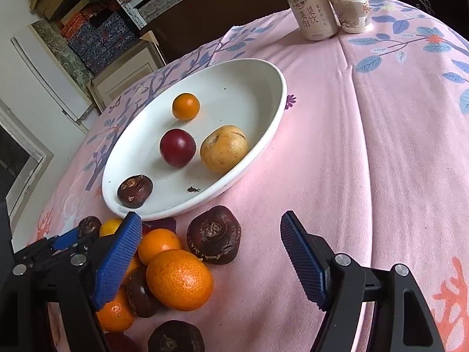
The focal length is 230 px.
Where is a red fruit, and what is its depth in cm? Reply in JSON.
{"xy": [177, 145], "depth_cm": 22.5}
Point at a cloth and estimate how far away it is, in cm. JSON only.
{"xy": [384, 155], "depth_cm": 13.2}
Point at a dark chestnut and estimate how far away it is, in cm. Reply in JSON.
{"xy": [213, 235], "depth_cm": 15.4}
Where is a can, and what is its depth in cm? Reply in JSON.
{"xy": [308, 3], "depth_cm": 24.6}
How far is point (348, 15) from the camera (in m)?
0.23
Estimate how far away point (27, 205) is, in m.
0.92
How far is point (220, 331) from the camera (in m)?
0.12
